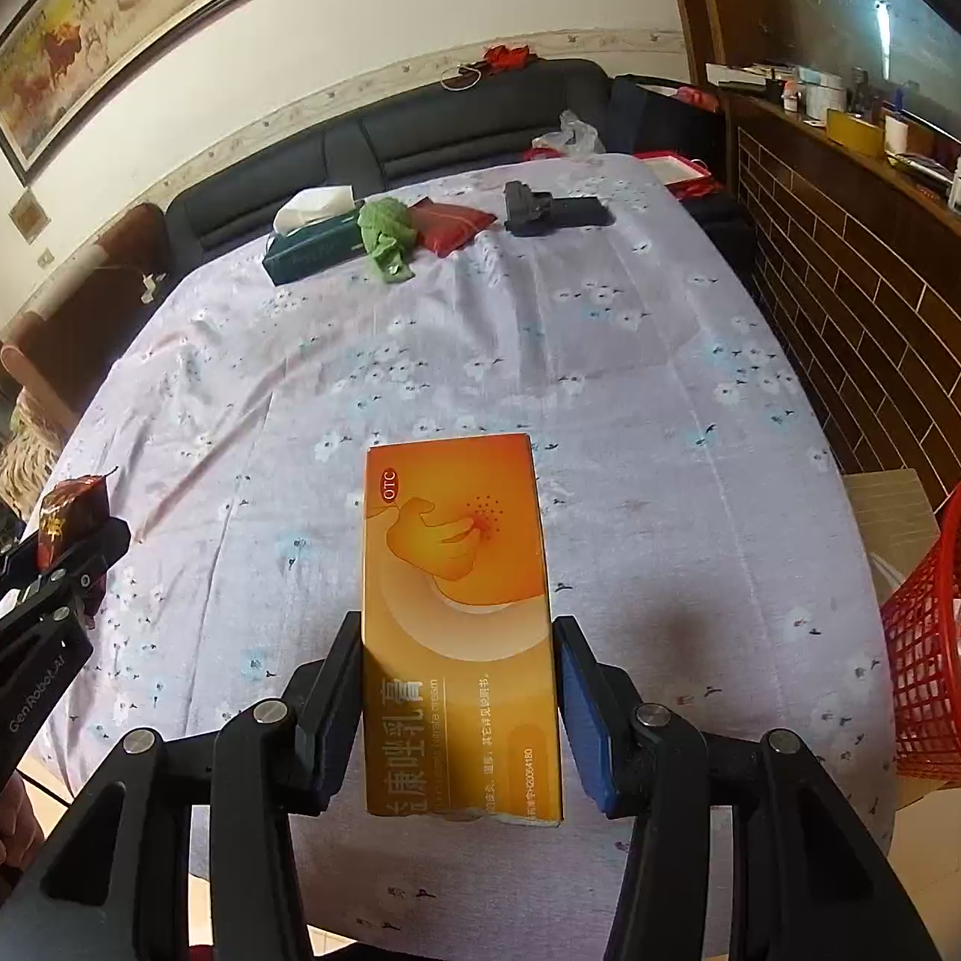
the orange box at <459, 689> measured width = 0.04 m
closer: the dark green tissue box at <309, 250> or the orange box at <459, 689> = the orange box
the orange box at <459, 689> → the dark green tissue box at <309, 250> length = 0.57 m
